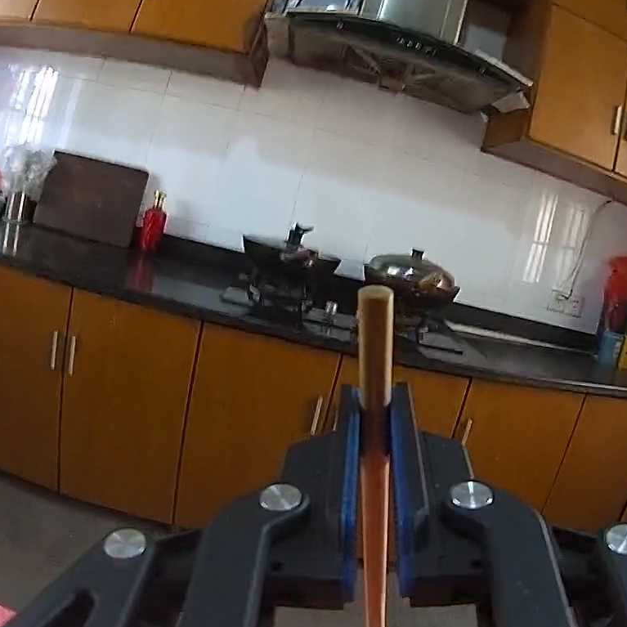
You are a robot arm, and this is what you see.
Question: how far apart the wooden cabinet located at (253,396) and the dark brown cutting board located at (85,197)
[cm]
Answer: 98.8 cm

